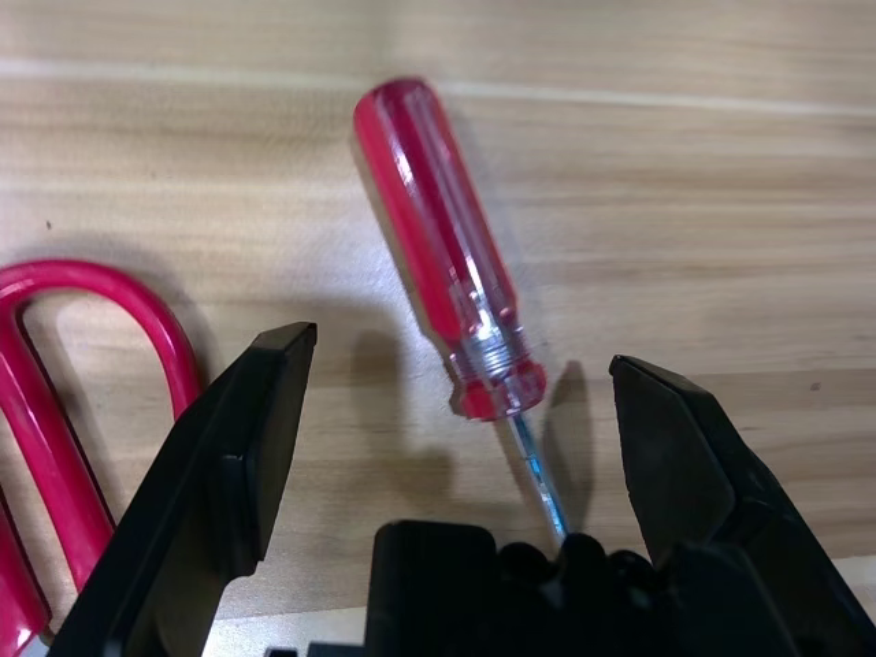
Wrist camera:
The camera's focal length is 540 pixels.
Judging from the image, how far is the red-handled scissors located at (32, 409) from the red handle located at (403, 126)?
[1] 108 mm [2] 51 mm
1
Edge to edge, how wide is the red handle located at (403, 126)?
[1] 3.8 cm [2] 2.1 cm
2
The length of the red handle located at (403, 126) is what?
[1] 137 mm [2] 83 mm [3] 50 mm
2
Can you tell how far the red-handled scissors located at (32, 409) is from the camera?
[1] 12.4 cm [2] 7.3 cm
1
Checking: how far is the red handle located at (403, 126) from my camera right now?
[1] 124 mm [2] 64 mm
1
